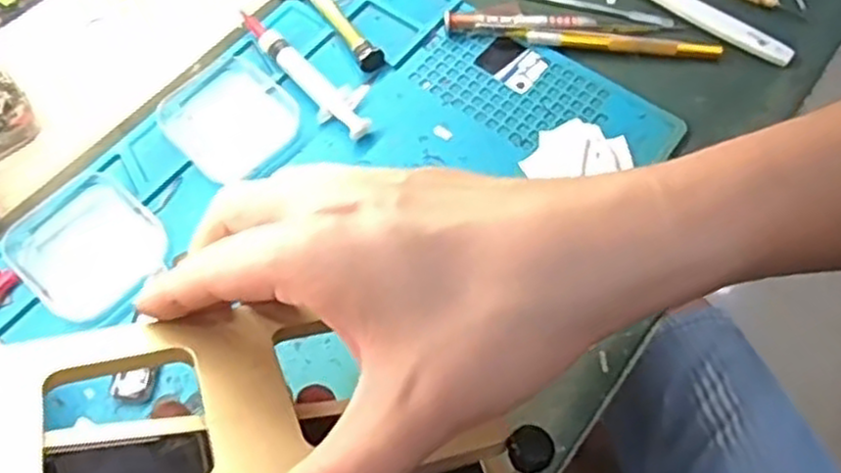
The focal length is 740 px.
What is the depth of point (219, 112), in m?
0.410
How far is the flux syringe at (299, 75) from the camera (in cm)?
43.5
